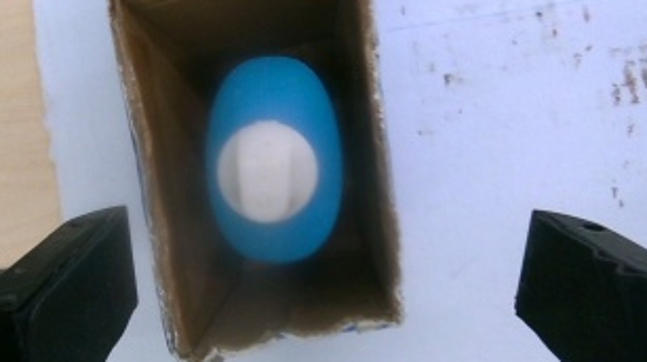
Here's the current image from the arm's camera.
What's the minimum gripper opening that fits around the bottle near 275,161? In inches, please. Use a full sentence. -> The bottle near 275,161 is approximately 2 in in width.
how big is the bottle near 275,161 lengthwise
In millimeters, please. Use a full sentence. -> The actual length of the bottle near 275,161 is close to 80 mm.
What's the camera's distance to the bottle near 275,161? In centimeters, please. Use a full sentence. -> In this image, the depth of the bottle near 275,161 is roughly 14 cm.
